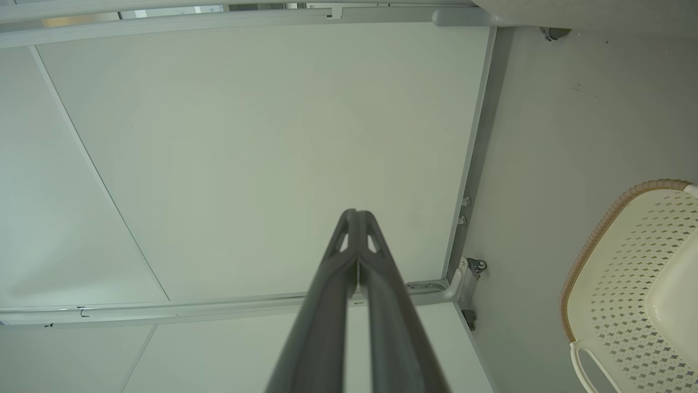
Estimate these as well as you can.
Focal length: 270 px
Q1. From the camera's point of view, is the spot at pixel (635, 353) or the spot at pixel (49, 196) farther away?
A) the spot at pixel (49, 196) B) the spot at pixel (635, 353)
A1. A

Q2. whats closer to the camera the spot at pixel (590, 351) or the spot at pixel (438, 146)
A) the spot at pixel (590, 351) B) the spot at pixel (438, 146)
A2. A

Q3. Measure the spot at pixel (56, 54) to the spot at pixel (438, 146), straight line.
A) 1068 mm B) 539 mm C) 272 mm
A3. A

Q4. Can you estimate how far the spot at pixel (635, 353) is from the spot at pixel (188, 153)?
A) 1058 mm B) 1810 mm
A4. A

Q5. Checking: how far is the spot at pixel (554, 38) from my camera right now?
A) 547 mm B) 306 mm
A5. A

